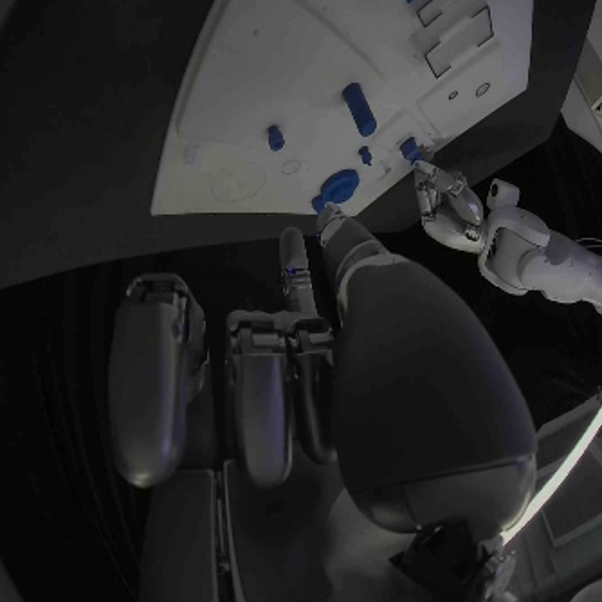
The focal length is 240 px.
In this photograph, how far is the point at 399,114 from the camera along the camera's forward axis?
23.4cm

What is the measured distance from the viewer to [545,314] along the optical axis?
69.6 cm

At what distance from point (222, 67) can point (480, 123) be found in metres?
0.403

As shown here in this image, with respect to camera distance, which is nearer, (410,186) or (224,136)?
(224,136)

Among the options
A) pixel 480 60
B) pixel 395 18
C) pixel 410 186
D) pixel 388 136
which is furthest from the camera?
pixel 410 186

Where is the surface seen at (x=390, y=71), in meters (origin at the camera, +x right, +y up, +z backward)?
(0.076, 0.173, -0.174)

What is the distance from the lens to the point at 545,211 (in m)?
0.726

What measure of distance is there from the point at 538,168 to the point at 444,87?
1186 millimetres

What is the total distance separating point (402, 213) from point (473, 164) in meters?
0.233

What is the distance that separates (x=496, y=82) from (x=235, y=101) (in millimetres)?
314

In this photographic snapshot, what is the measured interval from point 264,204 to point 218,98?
7.32 inches

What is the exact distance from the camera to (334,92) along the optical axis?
172 millimetres

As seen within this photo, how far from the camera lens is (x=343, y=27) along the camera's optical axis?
12.6cm

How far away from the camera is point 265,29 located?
4.32 inches

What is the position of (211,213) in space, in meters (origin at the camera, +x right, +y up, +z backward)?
(-0.119, 0.089, -0.301)

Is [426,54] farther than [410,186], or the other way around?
[410,186]

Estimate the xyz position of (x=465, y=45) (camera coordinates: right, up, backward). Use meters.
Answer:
(0.135, 0.182, -0.130)

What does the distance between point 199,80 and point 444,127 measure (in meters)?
0.320

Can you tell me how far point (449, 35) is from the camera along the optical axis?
0.400 ft

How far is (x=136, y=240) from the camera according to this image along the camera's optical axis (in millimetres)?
277

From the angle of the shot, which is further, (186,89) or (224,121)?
(224,121)

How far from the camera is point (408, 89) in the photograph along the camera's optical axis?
0.199m

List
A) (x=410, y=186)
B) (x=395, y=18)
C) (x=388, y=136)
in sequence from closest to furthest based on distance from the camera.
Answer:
(x=395, y=18)
(x=388, y=136)
(x=410, y=186)
